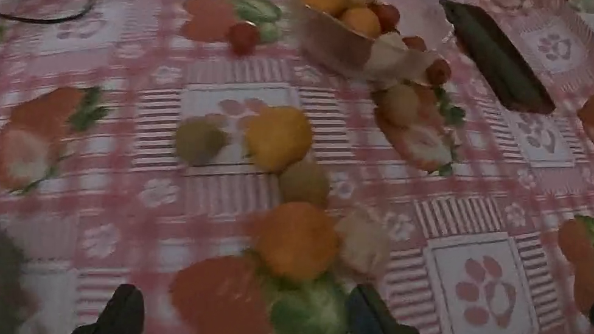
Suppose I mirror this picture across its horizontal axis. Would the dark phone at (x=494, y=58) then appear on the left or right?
right
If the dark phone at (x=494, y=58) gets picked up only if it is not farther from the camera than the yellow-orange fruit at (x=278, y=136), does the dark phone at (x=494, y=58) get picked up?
no
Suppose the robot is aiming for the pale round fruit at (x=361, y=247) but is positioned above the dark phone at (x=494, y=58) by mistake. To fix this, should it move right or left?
left
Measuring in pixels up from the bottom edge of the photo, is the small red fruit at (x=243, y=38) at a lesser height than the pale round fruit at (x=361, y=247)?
no
